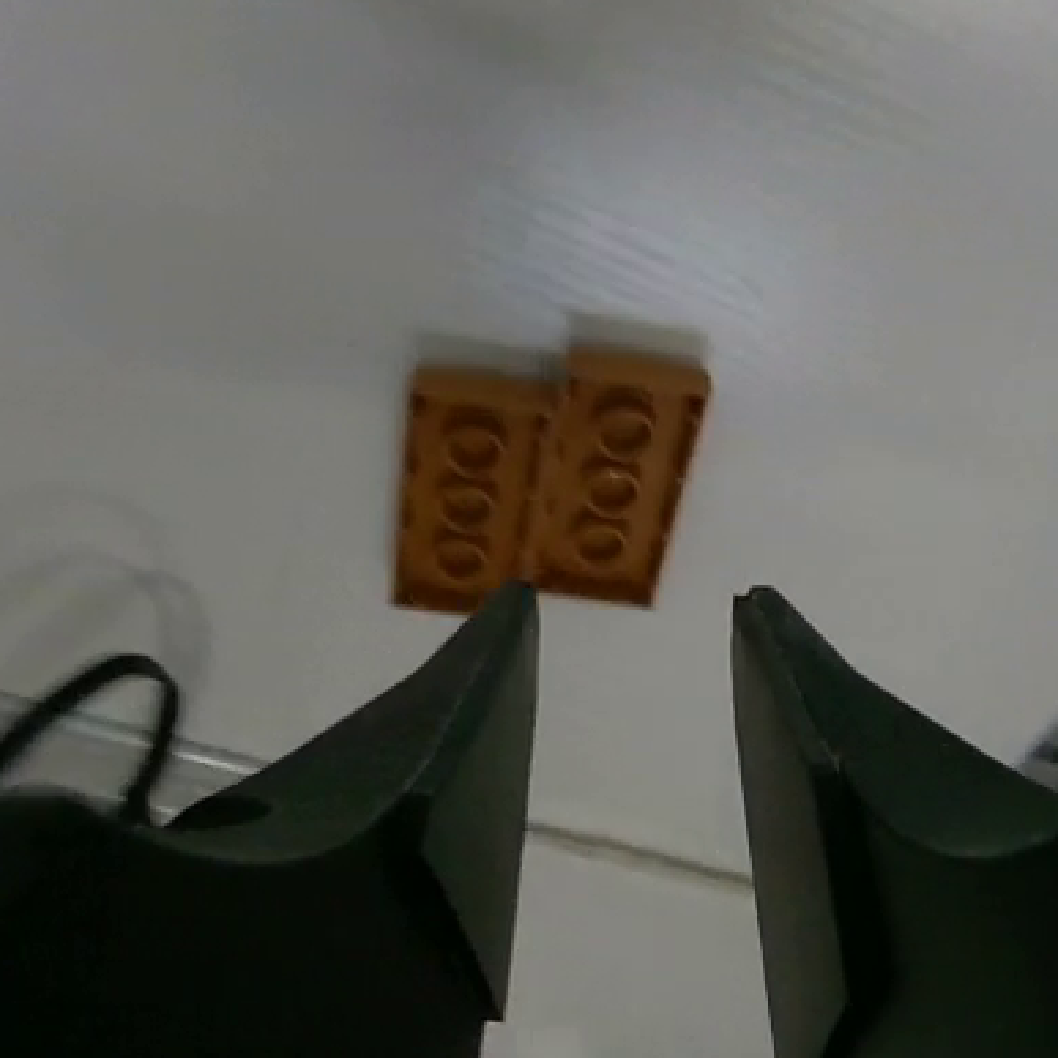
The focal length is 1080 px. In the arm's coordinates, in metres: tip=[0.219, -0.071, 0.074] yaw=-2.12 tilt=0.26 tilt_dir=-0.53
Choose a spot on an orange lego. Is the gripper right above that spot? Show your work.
Orange lego: at (477, 422)
Spot straight below the gripper: (636, 299)
Offset right in the picture ≈ -0.034 m
Offset up in the picture ≈ -0.024 m
Picture right, in the arm's axes = (cos(yaw), sin(yaw)) = (cos(-2.12), sin(-2.12)) = (-0.522, -0.853)
Picture up, in the arm's axes = (-sin(yaw), cos(yaw)) = (0.853, -0.522)
Move = offset right * picture right + offset up * picture up = -0.034 * (-0.522, -0.853) + (-0.024) * (0.853, -0.522) = (-0.003, 0.042) m
Target = tip + move = (0.219, -0.071) + (-0.003, 0.042) = (0.216, -0.029) m
Length of the move = sqrt((-0.003)^2 + 0.042^2) = 0.042 m
Lined up (within 0.02 m)? 0.042 >= 0.02, so no
